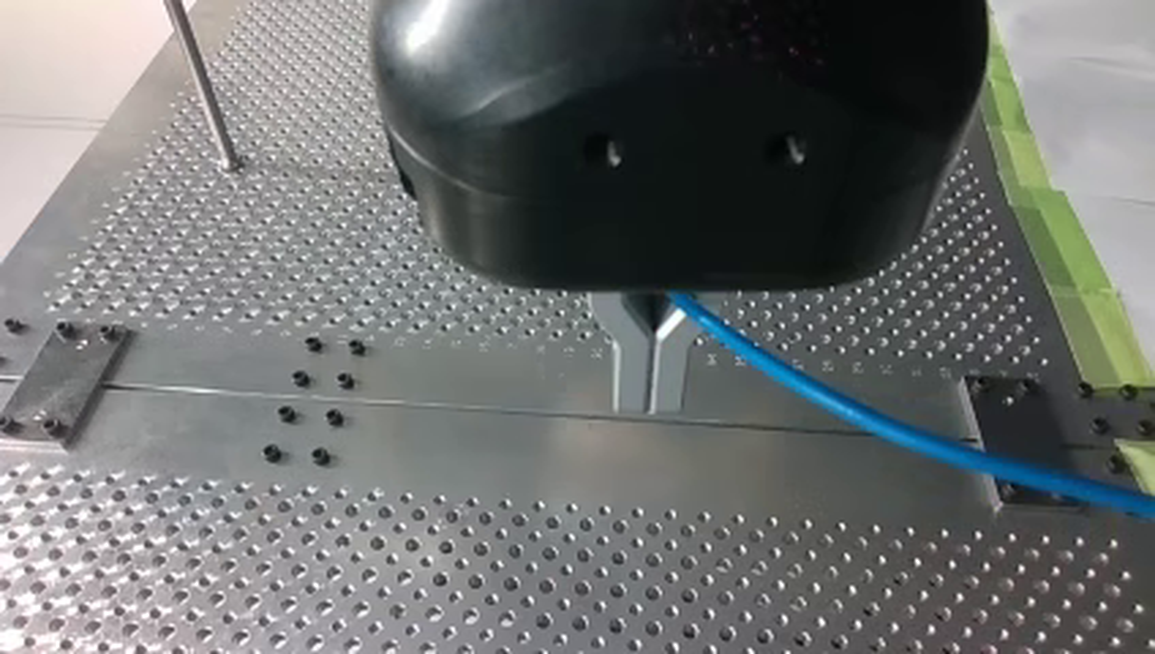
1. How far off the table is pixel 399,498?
about 0.0 in
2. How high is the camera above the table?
about 17.3 in
